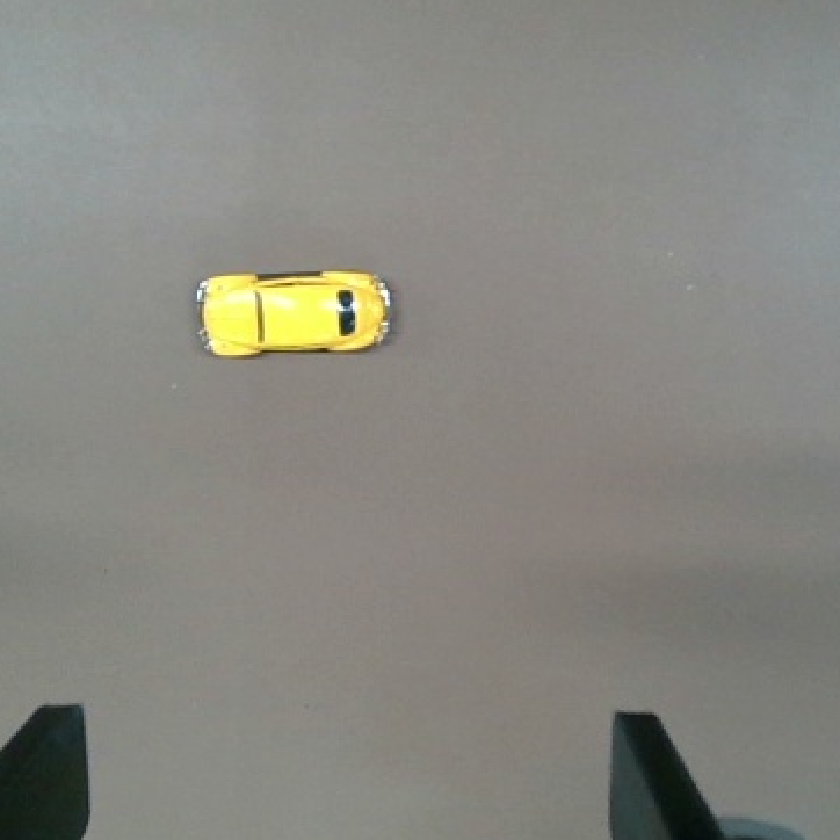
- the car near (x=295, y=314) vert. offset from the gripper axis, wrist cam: up: 2.8 inches
